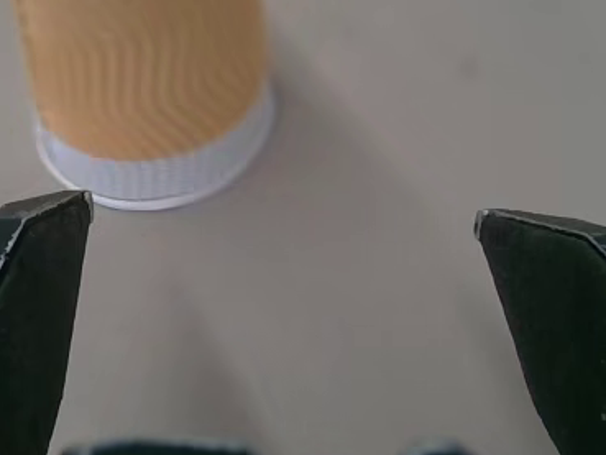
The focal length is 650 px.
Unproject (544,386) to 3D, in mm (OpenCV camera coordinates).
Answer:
(32, 21, 90)

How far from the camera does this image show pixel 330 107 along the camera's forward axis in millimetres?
205

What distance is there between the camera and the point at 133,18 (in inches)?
5.16

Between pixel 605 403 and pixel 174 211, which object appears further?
pixel 174 211

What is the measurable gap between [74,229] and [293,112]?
0.12m

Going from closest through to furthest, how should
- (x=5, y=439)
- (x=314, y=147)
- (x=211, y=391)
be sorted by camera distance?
(x=5, y=439) → (x=211, y=391) → (x=314, y=147)

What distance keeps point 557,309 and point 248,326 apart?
89mm

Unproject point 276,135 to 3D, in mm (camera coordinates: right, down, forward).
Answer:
(-8, -28, 197)

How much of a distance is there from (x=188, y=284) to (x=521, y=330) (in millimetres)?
93

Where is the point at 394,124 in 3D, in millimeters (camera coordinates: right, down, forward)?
(28, -32, 204)

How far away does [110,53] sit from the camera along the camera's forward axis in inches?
5.36

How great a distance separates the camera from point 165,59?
14.1cm

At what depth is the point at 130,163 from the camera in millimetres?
162

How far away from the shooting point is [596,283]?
0.08 metres

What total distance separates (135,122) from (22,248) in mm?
88

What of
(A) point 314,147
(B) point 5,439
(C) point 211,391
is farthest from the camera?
(A) point 314,147

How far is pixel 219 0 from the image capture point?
14.5 centimetres

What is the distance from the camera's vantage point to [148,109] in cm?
14.9

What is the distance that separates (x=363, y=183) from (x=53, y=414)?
12.6cm

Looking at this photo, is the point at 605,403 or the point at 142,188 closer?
the point at 605,403

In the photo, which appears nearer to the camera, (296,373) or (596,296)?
(596,296)

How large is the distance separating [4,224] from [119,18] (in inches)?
2.89

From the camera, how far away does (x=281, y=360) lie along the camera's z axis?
156 millimetres
